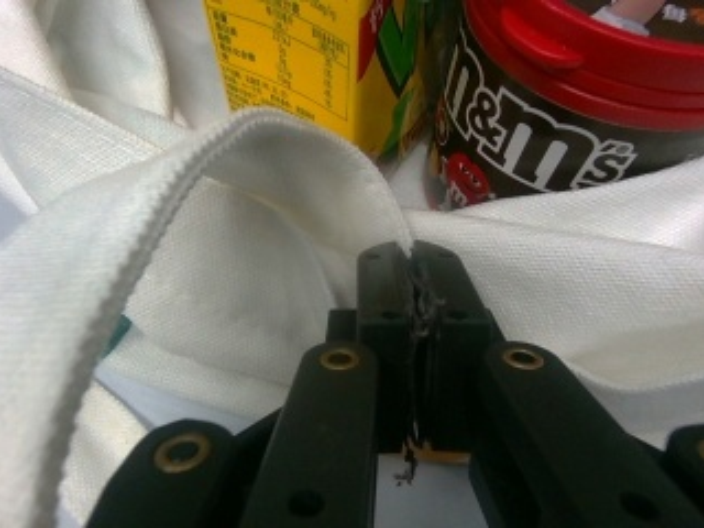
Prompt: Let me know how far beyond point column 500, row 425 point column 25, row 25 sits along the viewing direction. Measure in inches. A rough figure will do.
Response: 2

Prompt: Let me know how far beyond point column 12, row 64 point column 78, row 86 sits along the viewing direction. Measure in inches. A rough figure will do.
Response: 1

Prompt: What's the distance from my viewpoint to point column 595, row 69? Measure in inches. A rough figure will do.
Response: 3

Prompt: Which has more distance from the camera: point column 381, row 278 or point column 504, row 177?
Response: point column 504, row 177

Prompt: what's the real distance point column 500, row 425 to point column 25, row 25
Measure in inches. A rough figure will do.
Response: 6

